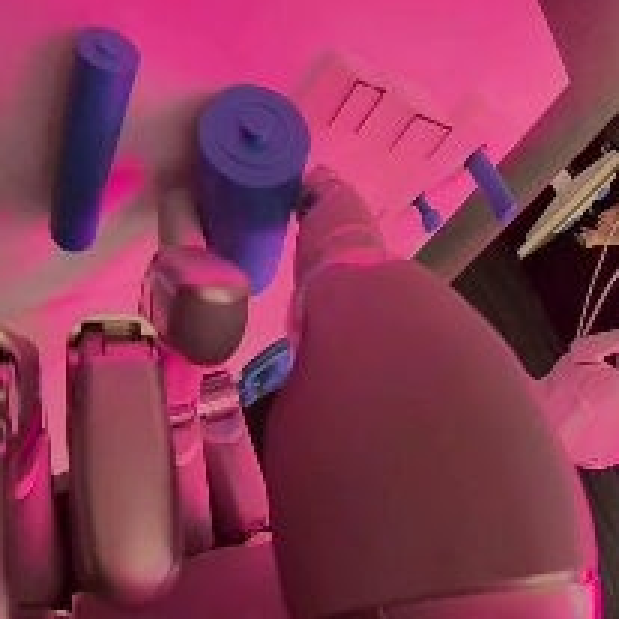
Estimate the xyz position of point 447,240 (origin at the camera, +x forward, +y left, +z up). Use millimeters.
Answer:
(457, -163, 64)

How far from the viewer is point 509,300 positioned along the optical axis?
2160 mm

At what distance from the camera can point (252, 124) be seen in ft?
0.335

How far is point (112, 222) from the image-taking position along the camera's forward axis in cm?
11.8

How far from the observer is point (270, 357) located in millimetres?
349

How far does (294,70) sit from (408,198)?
145 millimetres

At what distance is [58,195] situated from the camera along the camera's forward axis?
84 mm

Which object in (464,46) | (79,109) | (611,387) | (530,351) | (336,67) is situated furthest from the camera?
(530,351)

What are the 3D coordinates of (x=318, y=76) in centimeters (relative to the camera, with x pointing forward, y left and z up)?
(12.5, -0.4, 6.2)

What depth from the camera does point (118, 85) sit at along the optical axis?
6.9cm

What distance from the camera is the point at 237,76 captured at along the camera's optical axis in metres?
0.106

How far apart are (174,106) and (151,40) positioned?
0.020 meters

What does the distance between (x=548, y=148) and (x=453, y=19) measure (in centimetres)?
36.7

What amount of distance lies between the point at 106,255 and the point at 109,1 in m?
0.076

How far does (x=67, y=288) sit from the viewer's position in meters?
0.127

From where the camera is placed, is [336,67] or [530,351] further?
[530,351]

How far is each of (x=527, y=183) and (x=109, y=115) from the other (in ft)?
1.803

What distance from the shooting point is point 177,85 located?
0.096 meters

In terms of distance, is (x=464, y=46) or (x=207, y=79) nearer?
(x=207, y=79)

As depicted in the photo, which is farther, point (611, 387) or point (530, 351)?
point (530, 351)

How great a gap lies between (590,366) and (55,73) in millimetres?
429

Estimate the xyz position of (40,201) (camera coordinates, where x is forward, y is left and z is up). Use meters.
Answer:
(0.093, 0.074, 0.024)

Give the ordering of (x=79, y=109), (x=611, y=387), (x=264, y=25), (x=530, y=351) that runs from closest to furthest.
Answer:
(x=79, y=109) → (x=264, y=25) → (x=611, y=387) → (x=530, y=351)
